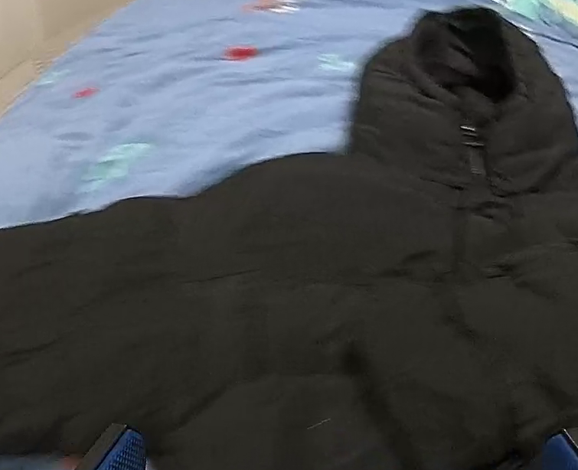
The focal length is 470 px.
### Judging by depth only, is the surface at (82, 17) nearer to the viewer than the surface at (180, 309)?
no

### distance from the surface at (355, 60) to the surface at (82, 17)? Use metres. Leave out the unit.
1.107

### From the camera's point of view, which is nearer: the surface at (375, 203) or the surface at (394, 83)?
surface at (375, 203)

